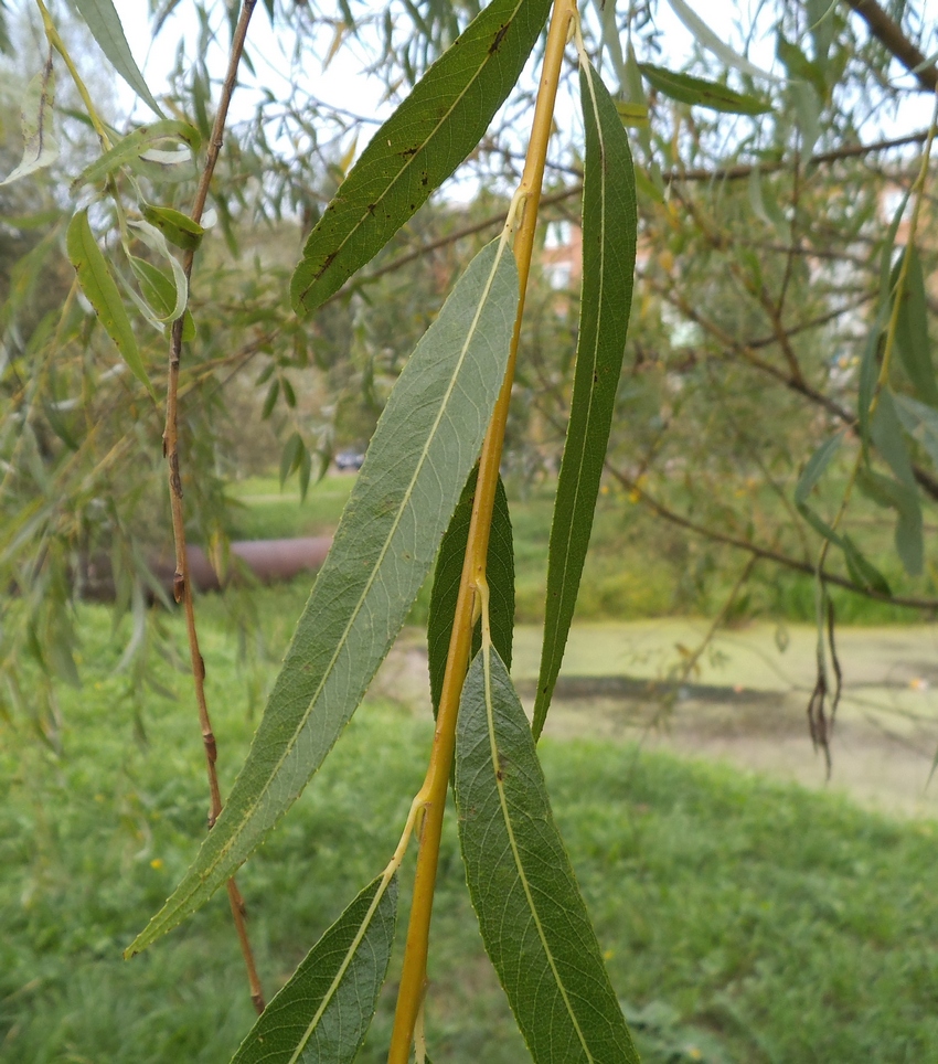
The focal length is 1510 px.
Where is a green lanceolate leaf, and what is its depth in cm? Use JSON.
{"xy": [372, 566], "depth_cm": 21.1}
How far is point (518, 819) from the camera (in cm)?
21.1
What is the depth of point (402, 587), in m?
0.21
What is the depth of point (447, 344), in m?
0.22
